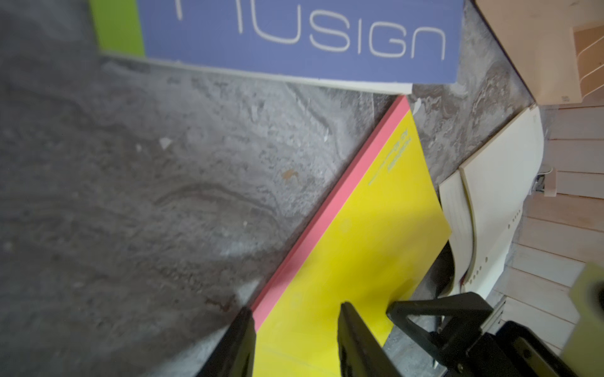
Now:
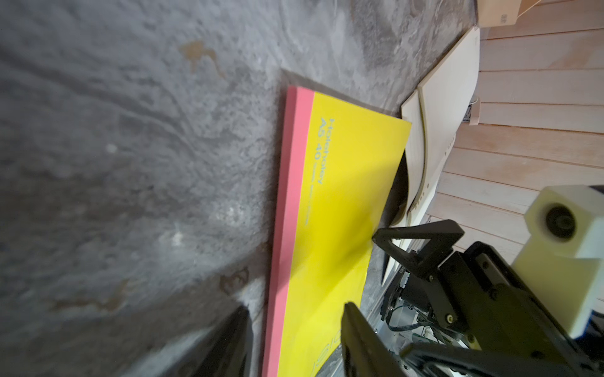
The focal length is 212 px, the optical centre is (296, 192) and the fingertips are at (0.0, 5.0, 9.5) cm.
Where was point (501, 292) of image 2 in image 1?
out of view
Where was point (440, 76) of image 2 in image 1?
[486, 156]
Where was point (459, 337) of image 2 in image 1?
out of view
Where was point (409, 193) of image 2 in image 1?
[457, 264]
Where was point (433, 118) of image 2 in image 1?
[481, 194]
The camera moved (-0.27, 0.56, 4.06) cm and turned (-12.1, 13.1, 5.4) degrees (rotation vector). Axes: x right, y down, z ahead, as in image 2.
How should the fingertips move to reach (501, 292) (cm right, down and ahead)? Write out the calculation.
Same point in image 1: out of view, so can't triangulate
Depth ≈ 15.3 cm
Right of the camera ≈ 14.9 cm
Down from the camera ≈ 6.8 cm
From the fingertips = (right, down, depth) − fingertips = (14.9, 6.8, 15.3) − (0.0, 5.0, 9.5) = (14.9, 1.8, 5.8) cm
Between the fingers? no
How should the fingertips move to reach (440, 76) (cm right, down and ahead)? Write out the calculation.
Same point in image 1: (486, 156)
Lens distortion: small, but non-square pixels can throw off triangulation
Depth ≈ 22.0 cm
Right of the camera ≈ 15.1 cm
Down from the camera ≈ -11.4 cm
From the fingertips = (right, down, depth) − fingertips = (15.1, -11.4, 22.0) − (0.0, 5.0, 9.5) = (15.1, -16.4, 12.5) cm
Between the fingers? no
